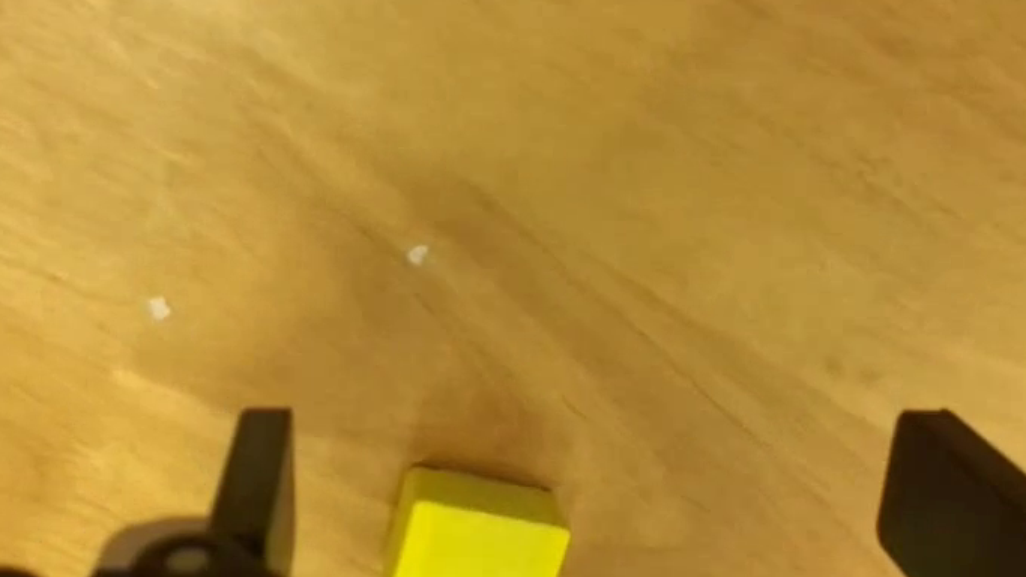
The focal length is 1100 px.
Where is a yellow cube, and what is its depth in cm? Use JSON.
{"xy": [475, 550], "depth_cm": 24.8}
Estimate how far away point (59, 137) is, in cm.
23.2
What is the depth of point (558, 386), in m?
0.26
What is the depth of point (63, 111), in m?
0.23
